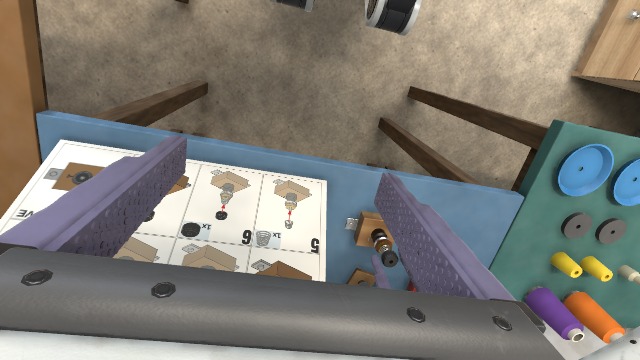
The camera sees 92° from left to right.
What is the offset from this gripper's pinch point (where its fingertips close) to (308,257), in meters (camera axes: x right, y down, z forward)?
(0.005, 0.118, 0.240)

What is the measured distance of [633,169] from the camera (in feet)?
1.933

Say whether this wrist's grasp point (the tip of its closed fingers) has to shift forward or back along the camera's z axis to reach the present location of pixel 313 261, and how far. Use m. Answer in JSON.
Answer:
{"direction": "forward", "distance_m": 0.238}

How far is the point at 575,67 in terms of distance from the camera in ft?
4.323

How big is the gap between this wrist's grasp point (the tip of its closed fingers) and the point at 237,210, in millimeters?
285

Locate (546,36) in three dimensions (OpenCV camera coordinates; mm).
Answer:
(923, -585, 1257)

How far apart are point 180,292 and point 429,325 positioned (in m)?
0.057

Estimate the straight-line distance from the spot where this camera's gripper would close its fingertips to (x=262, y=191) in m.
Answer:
0.300

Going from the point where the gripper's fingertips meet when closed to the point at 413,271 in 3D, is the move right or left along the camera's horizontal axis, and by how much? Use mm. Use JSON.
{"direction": "right", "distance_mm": 68}

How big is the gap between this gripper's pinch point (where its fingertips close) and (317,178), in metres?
0.336

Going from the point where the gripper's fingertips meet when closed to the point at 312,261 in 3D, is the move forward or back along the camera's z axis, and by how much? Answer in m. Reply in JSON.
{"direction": "forward", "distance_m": 0.238}

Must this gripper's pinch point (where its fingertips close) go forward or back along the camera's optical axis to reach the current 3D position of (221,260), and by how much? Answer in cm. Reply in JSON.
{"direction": "forward", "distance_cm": 21.0}

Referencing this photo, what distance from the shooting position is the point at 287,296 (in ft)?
0.236

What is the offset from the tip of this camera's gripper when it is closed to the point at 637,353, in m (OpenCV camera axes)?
(0.276, 0.144, 0.039)

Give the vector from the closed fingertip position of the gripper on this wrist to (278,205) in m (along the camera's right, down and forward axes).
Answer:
(-0.044, 0.046, 0.281)

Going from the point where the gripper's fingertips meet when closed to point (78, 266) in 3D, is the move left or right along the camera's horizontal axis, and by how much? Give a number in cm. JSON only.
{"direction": "left", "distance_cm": 3.0}

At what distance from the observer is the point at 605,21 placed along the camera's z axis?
4.026 ft

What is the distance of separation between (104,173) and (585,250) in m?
0.865

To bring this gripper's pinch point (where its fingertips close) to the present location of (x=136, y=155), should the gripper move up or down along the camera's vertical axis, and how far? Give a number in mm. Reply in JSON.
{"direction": "up", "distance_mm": 33}

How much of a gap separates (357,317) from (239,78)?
49.87 inches
